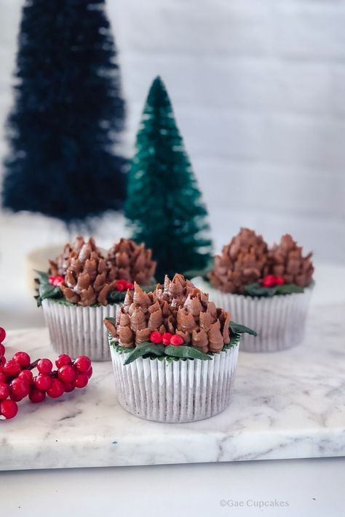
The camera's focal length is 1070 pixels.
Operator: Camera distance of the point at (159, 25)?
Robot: 34.7 inches.
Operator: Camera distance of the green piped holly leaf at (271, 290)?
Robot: 26.9 inches.
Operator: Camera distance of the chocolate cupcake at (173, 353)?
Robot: 22.6 inches.
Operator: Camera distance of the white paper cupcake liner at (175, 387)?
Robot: 23.0 inches.
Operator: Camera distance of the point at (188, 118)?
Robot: 35.4 inches.
